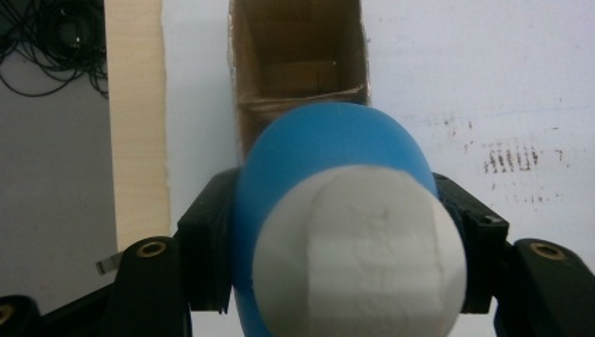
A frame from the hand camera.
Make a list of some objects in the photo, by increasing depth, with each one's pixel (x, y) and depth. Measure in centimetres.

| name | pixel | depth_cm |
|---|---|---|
| brown cardboard box | [284, 55] | 37.5 |
| black cable | [66, 38] | 107.6 |

